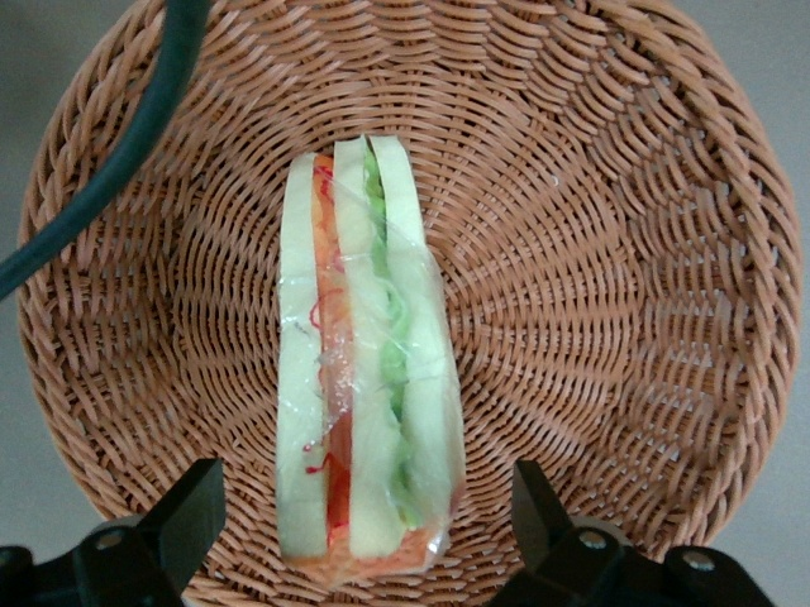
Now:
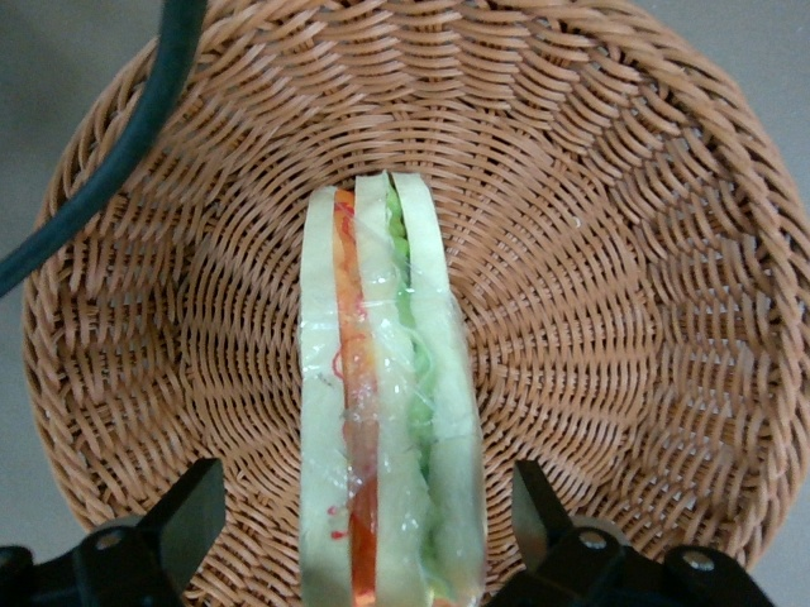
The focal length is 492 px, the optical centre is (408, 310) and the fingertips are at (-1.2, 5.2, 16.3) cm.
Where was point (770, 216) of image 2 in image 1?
[739, 161]
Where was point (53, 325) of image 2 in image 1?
[46, 295]
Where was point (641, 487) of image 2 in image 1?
[627, 442]
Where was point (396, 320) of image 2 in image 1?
[371, 272]
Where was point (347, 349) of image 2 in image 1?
[324, 302]
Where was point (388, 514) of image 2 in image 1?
[361, 449]
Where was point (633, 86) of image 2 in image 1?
[600, 37]
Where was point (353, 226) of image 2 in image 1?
[332, 188]
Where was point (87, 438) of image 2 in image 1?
[85, 406]
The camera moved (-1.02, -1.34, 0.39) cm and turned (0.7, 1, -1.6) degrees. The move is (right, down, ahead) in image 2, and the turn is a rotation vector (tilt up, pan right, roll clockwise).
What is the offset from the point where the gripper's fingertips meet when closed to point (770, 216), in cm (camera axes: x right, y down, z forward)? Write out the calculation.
Match in image 1: (739, 161)
Lens distortion: small
With the camera's turn undone = (739, 161) rotated by (-0.7, -1, 1.6) degrees = (729, 178)
Shift in x = 729 - 770 = -41 px
Pixels from centre = 729 - 408 = 321 px
Depth = (focal length * move right - pixels from centre * move ahead) / shift = (492 * (-1.02) - 321 * 0.39) / (-41) = (-501.84 - 125.19) / (-41) = -627.03 / (-41) = 15.3 cm
Right of the camera = (x - centre x) * depth / focal length = (770 - 408) * 15.3 / 492 = 11.3 cm
Down from the camera = (y - centre y) * depth / focal length = (216 - 310) * 15.3 / 492 = -2.9 cm
From the fingertips = (right, down, depth) - fingertips = (11.3, -2.9, 15.3) - (-1.2, 5.2, 16.3) = (12.5, -8.1, -1.0) cm
Between the fingers? no
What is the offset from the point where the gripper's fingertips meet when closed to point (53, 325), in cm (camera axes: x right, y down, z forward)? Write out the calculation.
Match in image 1: (46, 295)
Lens distortion: small
With the camera's turn undone = (46, 295) rotated by (-0.7, -1, 1.6) degrees = (33, 291)
Shift in y = 291 - 325 = -34 px
Pixels from centre = 291 - 310 = -19 px
Depth = (focal length * move down - pixels from centre * move ahead) / shift = (492 * (-1.34) - (-19) * 0.39) / (-34) = (-659.28 - (-7.41)) / (-34) = -651.87 / (-34) = 19.2 cm
Right of the camera = (x - centre x) * depth / focal length = (53 - 408) * 19.2 / 492 = -13.9 cm
Down from the camera = (y - centre y) * depth / focal length = (325 - 310) * 19.2 / 492 = 0.6 cm
From the fingertips = (right, down, depth) - fingertips = (-13.9, 0.6, 19.2) - (-1.2, 5.2, 16.3) = (-12.7, -4.6, 2.9) cm
Between the fingers? no
